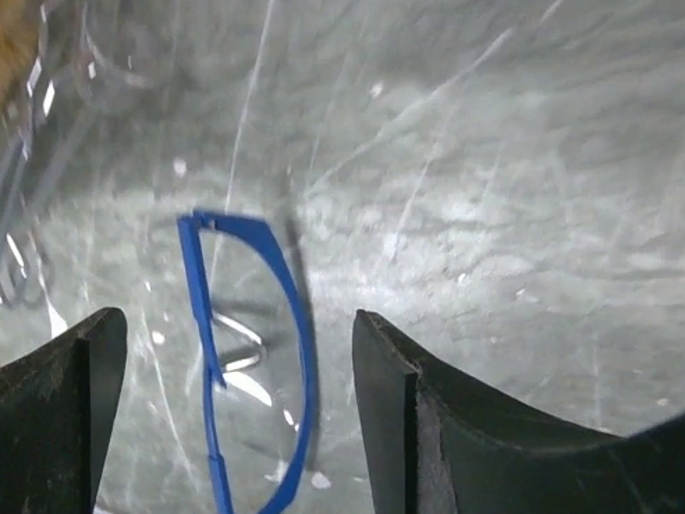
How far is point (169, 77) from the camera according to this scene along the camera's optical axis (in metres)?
0.247

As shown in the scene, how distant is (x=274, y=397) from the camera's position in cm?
28.2

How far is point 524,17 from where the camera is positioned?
0.187 meters

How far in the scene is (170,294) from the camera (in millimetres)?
289

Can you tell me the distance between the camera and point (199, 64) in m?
0.239

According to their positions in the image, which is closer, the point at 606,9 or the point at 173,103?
the point at 606,9

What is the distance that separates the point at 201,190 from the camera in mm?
260

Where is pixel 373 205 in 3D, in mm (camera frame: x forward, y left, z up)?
(228, -11, 19)

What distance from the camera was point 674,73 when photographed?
0.178m

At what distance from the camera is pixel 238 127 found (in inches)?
9.49

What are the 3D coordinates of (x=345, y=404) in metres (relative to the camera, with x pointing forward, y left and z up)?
(0.266, -0.001, -0.064)

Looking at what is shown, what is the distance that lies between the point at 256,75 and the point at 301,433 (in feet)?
0.515

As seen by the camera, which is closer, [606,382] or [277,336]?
[606,382]

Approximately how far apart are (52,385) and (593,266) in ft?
0.554

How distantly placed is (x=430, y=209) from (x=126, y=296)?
6.72 inches

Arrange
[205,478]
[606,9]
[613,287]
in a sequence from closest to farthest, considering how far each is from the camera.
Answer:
[606,9] → [613,287] → [205,478]

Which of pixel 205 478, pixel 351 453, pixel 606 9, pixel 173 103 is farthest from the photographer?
pixel 205 478

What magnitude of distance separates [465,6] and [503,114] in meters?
0.036

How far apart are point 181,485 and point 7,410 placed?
28.4cm

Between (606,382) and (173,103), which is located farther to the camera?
(173,103)

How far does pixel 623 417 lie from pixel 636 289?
4.7cm

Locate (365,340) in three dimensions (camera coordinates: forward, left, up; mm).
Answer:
(129, -4, -17)

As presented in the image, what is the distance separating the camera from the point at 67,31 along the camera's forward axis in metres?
0.261
